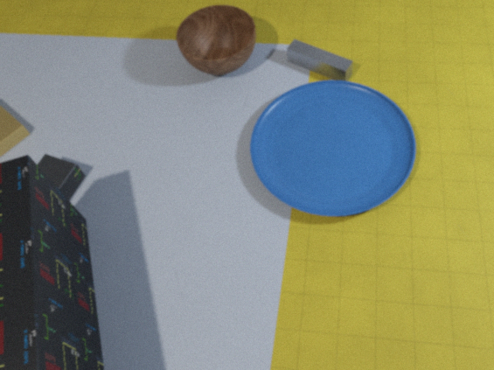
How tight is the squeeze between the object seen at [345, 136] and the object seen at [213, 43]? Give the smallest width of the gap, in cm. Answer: 5.5
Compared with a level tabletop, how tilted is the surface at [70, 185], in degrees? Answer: 90
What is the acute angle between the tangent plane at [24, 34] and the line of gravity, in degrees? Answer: 89
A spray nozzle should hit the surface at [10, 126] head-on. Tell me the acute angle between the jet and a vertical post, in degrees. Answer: 0
